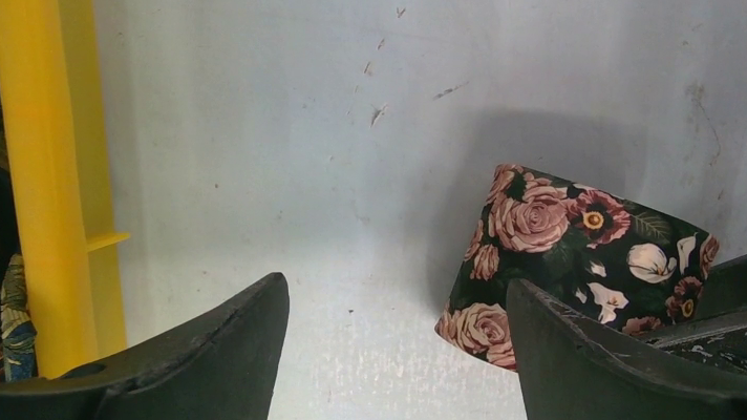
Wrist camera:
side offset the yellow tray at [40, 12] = 9 centimetres left
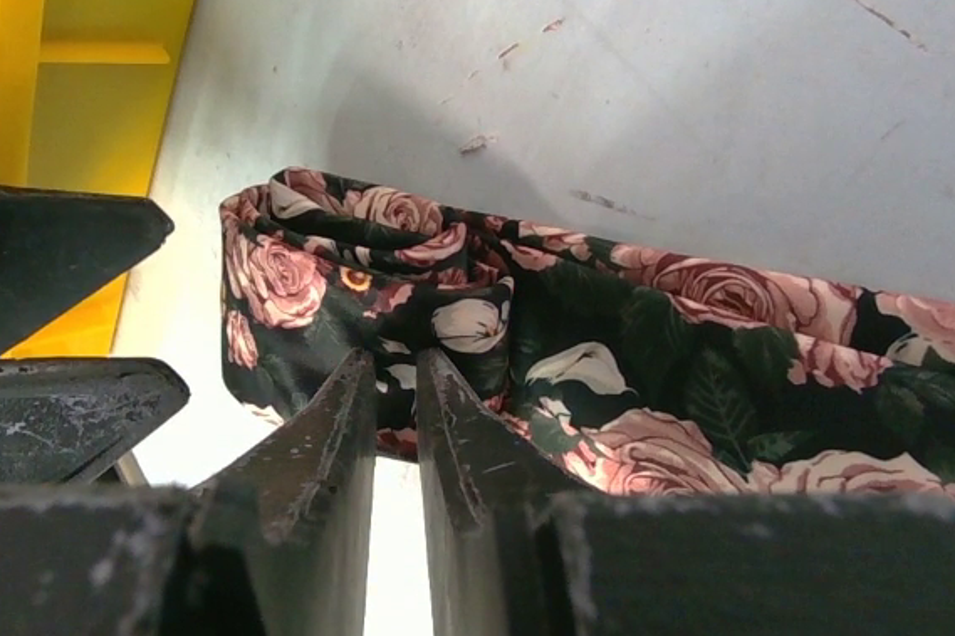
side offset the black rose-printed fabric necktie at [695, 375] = 5 centimetres right
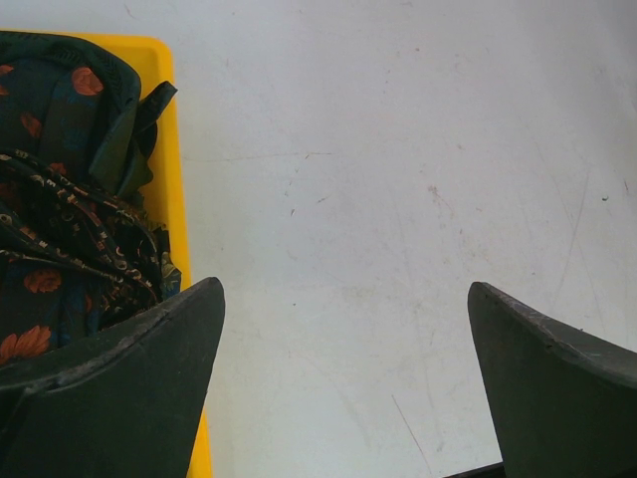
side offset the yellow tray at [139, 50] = 16 centimetres left
